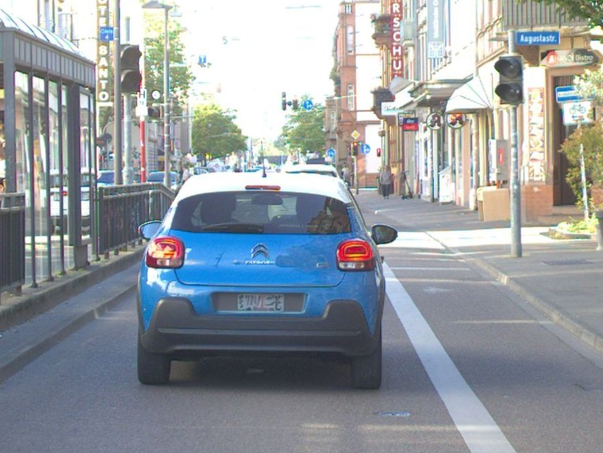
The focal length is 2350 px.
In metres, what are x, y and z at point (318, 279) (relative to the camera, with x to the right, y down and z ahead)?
(0.11, 0.34, 15.36)

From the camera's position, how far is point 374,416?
47.0 ft

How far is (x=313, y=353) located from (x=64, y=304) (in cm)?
600

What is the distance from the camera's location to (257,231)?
1540cm

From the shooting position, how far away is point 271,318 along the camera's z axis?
50.3 ft

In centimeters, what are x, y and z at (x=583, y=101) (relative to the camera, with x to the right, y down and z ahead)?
(555, -245, 4618)

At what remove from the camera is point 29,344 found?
17265 mm

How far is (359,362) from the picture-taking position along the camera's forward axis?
1584 centimetres

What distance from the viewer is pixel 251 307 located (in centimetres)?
1536

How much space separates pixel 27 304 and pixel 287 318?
538 centimetres

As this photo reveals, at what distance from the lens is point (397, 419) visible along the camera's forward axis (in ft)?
46.5

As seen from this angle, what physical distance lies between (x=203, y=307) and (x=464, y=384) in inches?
83.6

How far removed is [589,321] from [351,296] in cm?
667

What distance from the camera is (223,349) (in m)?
15.5

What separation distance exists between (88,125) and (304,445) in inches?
591

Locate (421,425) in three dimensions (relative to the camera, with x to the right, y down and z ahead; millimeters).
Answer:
(709, 1168, 13893)

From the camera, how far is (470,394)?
51.4 feet
